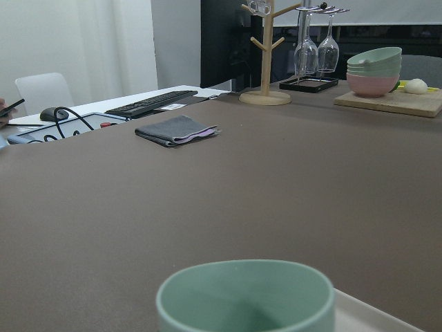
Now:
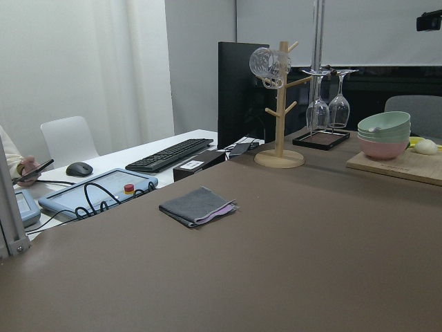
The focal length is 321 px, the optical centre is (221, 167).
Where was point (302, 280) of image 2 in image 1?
[285, 184]
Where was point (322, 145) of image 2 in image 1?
[310, 87]
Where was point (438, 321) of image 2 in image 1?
[429, 214]
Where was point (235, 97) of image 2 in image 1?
[219, 32]
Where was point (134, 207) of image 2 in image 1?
[108, 131]
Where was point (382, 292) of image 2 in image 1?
[370, 193]
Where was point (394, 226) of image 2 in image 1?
[382, 145]
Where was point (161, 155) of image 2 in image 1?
[142, 103]
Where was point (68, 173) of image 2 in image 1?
[42, 119]
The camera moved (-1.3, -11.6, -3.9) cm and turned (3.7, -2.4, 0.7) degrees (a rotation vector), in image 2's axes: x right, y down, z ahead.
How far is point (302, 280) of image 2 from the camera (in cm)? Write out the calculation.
Same point in image 1: (285, 184)
Lens distortion: small
Without the rotation = (285, 184) rotated by (-3.7, 2.4, -0.7) degrees = (300, 204)
Disparity in y = 204 - 280 = -76 px
Pixels from centre = 204 - 167 = 37 px
Depth = (focal length * move down - pixels from centre * move ahead) / disparity = (321 * (-11.6) - 37 * (-3.9)) / (-76) = (-3723.6 - (-144.3)) / (-76) = -3579.3 / (-76) = 47.1 cm
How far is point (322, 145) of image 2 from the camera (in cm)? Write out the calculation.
Same point in image 1: (310, 87)
Lens distortion: small
Without the rotation = (310, 87) rotated by (-3.7, 2.4, -0.7) degrees = (322, 107)
Disparity in y = 107 - 145 = -38 px
Pixels from centre = 107 - 167 = -60 px
Depth = (focal length * move down - pixels from centre * move ahead) / disparity = (321 * (-11.6) - (-60) * (-3.9)) / (-38) = (-3723.6 - 234) / (-38) = -3957.6 / (-38) = 104.1 cm
